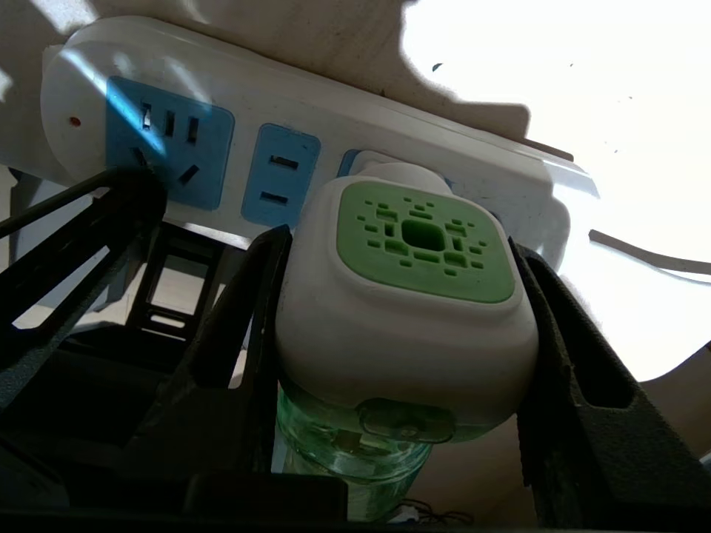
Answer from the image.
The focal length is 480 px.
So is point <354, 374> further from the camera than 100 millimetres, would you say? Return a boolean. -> false
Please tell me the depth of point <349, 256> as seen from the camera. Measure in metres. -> 0.084 metres
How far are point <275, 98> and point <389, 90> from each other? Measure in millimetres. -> 39 millimetres
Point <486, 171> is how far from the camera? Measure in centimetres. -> 16.0 centimetres
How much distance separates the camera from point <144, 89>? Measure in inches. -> 6.1 inches
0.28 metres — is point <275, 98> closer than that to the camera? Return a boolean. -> true
